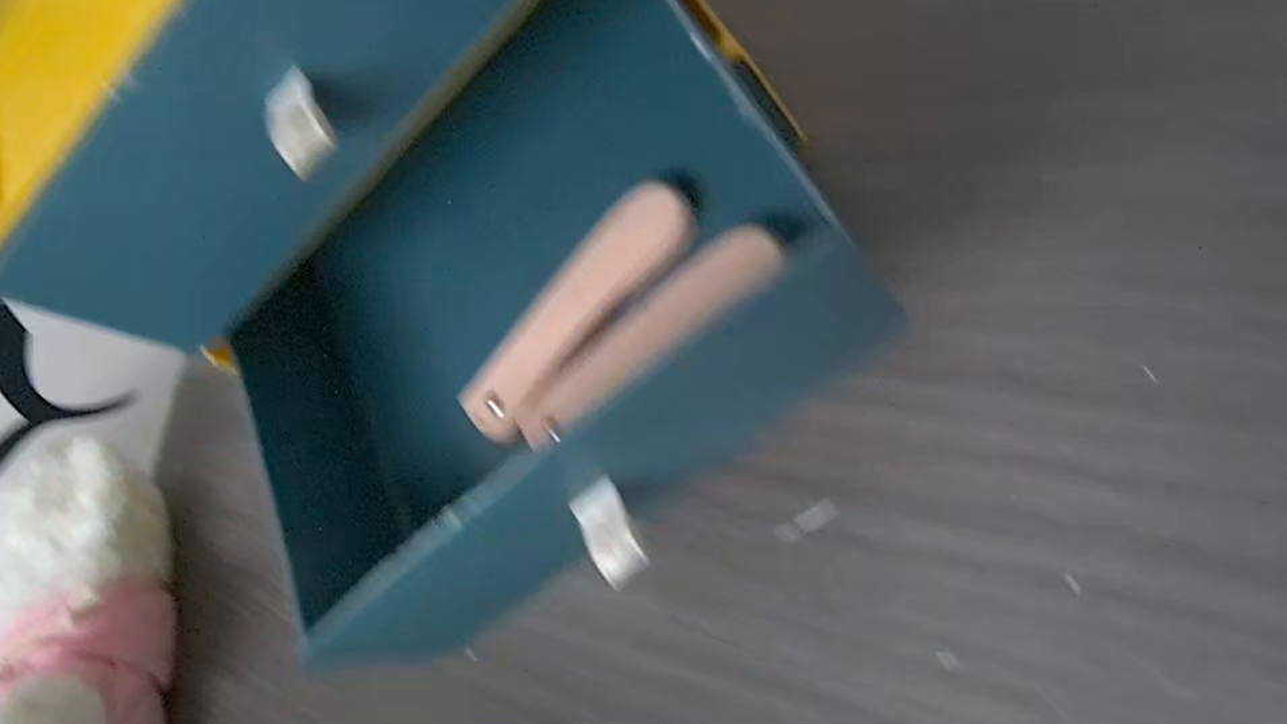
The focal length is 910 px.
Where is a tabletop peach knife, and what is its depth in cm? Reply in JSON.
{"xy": [644, 227], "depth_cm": 27.8}
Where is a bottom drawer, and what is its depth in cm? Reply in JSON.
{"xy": [491, 205], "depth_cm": 33.3}
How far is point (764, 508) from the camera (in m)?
0.339
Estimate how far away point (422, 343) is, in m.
0.339
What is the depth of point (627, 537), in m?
0.237
